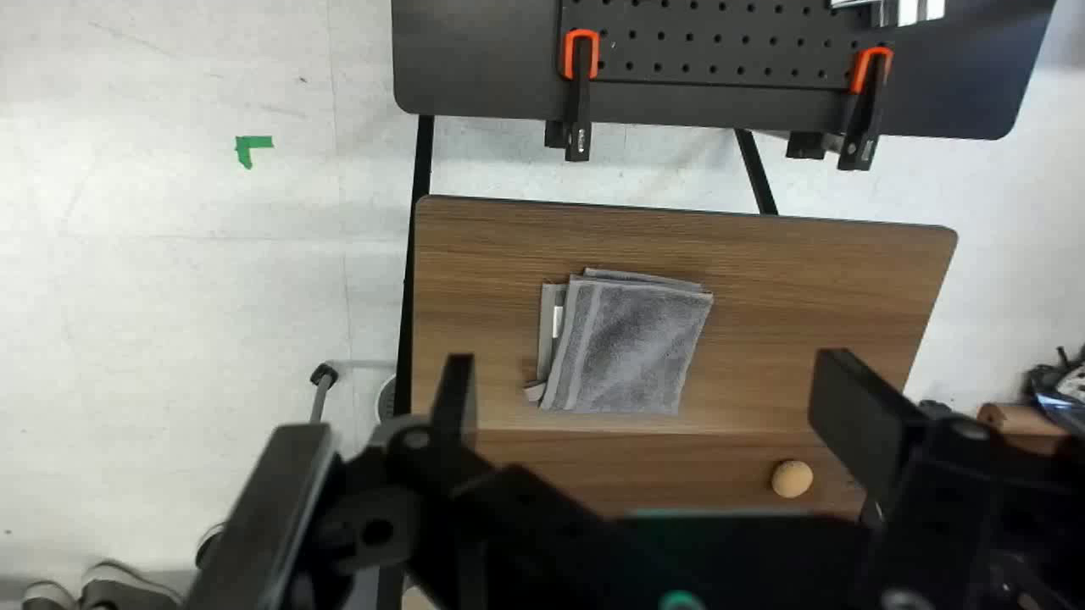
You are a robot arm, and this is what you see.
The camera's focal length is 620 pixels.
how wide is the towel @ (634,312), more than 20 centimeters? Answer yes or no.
no
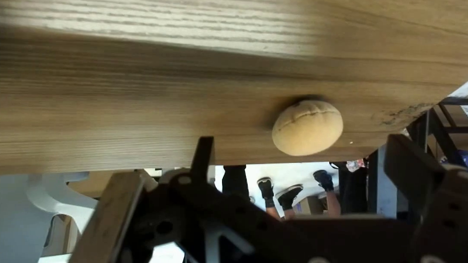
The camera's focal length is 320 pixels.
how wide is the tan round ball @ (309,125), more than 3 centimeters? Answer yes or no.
yes
